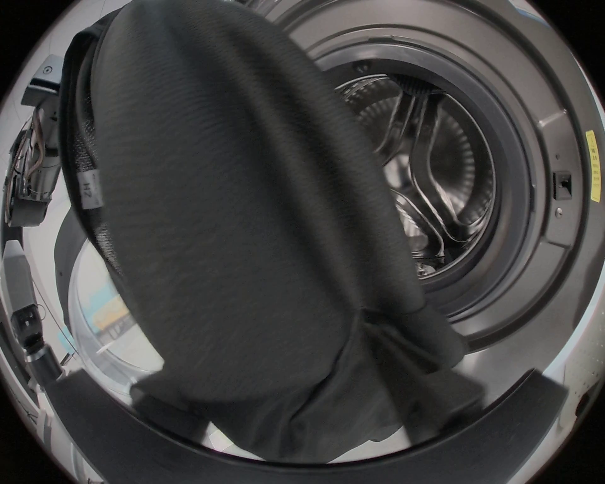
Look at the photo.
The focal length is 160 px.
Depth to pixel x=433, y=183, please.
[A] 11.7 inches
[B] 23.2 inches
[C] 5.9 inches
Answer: [A]
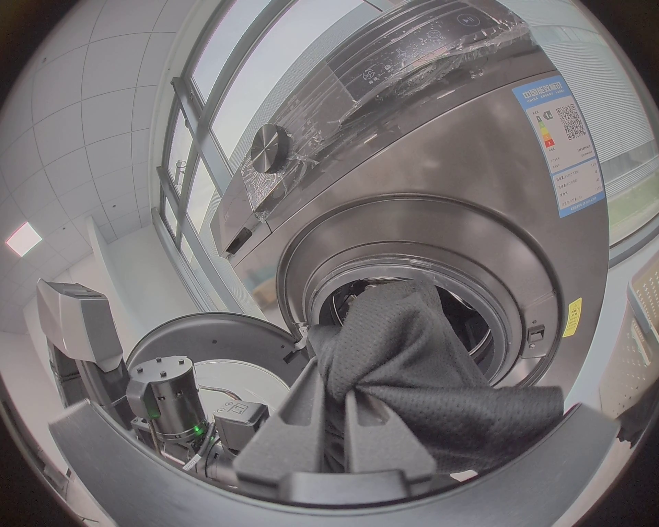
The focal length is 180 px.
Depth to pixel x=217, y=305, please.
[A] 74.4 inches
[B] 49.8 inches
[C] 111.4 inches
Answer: [C]
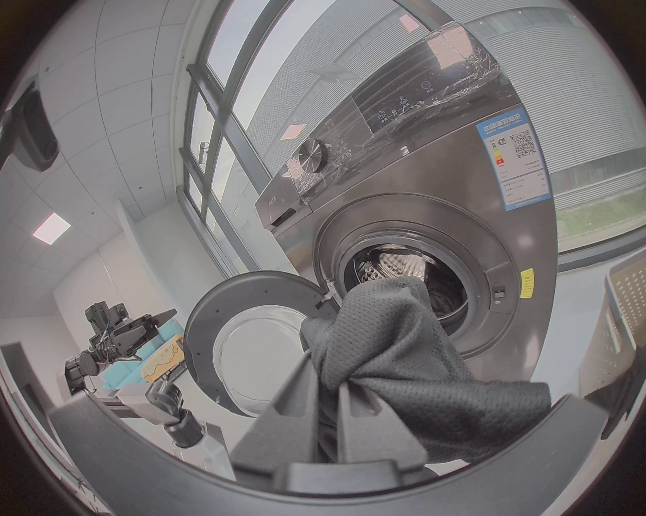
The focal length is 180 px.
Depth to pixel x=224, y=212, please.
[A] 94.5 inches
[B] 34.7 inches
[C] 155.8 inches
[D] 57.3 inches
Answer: [A]
